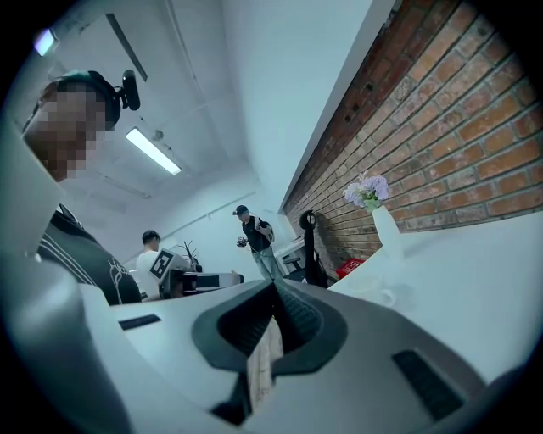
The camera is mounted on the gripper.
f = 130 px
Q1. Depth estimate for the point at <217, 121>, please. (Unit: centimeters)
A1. About 182.6 cm.

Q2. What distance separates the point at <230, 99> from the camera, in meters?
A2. About 1.518 m.

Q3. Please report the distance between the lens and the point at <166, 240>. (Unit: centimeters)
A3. About 259.9 cm.

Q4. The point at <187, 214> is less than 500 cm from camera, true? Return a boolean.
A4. True

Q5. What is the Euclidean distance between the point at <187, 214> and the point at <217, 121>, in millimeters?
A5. About 2149 mm.

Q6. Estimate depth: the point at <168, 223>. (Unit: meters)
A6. About 2.661 m.

